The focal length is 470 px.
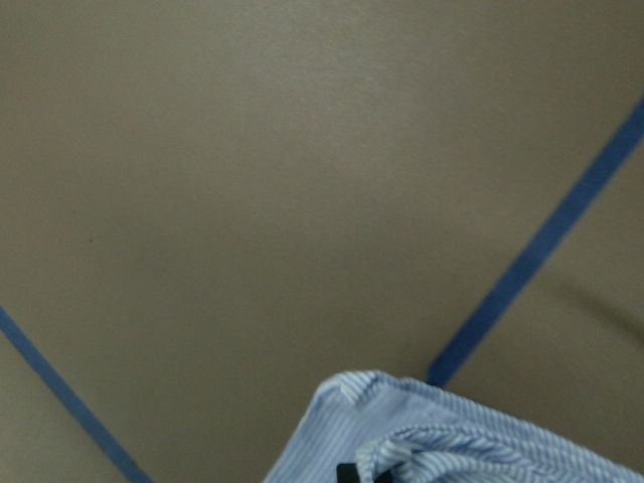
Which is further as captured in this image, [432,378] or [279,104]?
[279,104]

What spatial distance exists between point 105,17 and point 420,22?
0.173 metres

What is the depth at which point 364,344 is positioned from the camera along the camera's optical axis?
0.194 meters

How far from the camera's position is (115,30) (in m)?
0.252

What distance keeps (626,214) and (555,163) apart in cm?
3.1

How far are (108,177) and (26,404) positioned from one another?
126mm

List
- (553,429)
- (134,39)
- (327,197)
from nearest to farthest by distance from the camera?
(553,429) < (327,197) < (134,39)

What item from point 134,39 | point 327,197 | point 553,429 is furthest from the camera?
point 134,39

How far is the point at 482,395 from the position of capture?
17.8 cm

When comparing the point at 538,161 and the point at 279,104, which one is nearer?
the point at 538,161

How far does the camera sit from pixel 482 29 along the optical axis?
194mm

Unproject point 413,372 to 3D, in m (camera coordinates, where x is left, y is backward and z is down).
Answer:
(-0.036, -0.186, 0.053)

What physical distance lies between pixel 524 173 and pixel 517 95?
0.032 metres

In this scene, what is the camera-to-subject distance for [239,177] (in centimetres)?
21.9

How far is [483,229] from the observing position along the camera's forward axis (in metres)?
0.185

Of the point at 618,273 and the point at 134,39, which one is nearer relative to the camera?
the point at 618,273

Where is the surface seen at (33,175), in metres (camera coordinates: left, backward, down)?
(0.161, -0.258, -0.036)

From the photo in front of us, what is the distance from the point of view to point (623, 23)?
0.179 metres

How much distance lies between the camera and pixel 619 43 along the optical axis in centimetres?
17.9

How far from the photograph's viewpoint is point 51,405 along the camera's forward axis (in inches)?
9.37

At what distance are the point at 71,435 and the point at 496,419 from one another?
0.662 ft

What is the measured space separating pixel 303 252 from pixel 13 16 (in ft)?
0.775

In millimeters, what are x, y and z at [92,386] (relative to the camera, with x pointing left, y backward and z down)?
(116, -233, 74)
